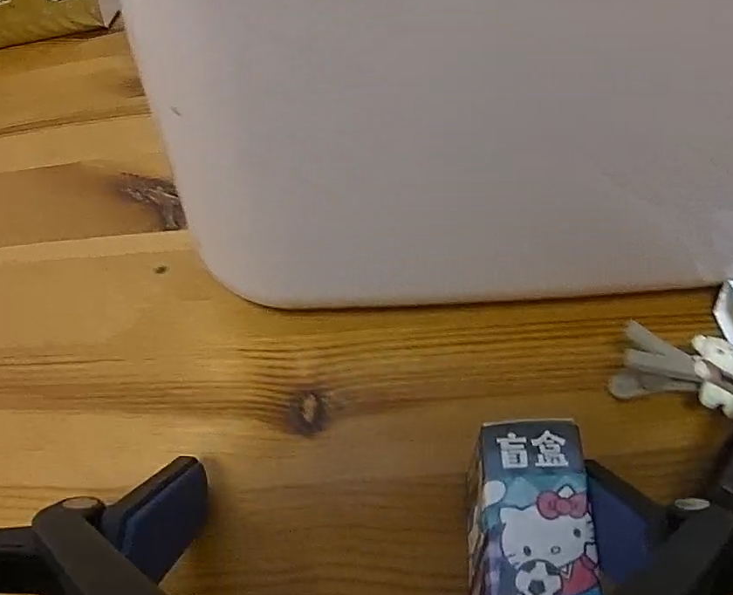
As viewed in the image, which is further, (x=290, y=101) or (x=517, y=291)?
(x=517, y=291)

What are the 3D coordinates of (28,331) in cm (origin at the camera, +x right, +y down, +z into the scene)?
(-11.2, 1.0, 19.5)

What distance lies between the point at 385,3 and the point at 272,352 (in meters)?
0.110

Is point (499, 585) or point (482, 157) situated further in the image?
point (482, 157)

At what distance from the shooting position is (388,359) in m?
0.188

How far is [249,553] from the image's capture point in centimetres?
14.9

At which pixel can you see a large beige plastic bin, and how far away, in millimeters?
(526, 92), 127 millimeters

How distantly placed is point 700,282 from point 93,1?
13.46 inches

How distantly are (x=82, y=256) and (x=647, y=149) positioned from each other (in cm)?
18.4

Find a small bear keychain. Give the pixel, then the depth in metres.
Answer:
(692, 369), 0.165 metres

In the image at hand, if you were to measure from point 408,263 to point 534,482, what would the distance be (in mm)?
70

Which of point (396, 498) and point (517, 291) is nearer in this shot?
point (396, 498)

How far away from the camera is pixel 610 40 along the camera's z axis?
116 millimetres

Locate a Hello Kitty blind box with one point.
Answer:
[531, 530]

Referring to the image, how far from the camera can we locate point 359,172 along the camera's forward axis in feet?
0.478

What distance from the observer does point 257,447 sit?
0.555 ft

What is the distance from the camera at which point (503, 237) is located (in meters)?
0.166

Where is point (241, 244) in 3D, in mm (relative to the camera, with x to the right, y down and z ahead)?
(-33, -14, 170)

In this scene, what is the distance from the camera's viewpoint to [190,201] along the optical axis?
0.166 metres

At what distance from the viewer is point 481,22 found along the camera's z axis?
0.372 ft
